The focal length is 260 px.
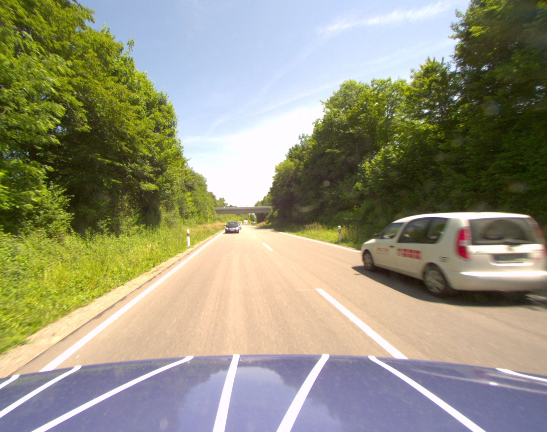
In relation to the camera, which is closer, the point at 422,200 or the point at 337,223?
the point at 422,200

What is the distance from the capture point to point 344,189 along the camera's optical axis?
31.9 metres

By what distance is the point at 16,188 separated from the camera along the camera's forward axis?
330 inches

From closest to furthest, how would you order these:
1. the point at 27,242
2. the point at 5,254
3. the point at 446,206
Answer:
1. the point at 5,254
2. the point at 27,242
3. the point at 446,206

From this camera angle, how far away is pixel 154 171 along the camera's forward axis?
18.3m

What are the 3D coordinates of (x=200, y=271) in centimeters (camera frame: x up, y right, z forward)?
(-187, -251, 858)

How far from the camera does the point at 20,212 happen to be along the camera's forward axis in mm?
7182

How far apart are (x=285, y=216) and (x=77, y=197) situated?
57362 mm

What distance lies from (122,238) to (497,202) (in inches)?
725

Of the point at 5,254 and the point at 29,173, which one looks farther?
the point at 29,173

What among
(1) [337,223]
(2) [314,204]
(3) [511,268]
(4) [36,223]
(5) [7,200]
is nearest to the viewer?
(3) [511,268]

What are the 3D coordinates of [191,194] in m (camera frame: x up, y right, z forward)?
(3.28, -12.99, 39.43)

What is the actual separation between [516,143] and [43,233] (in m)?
18.4

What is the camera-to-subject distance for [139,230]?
17.8 meters

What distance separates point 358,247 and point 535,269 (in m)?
10.7

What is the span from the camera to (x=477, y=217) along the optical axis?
1342cm

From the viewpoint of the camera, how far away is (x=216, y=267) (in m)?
9.35

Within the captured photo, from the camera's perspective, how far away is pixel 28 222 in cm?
837

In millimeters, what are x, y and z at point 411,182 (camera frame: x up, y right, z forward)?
(2122, 8524, 18349)

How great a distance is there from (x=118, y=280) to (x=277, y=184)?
55455mm

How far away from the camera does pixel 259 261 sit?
1058cm

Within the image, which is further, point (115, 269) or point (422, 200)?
point (422, 200)

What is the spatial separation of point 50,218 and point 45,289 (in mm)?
4934
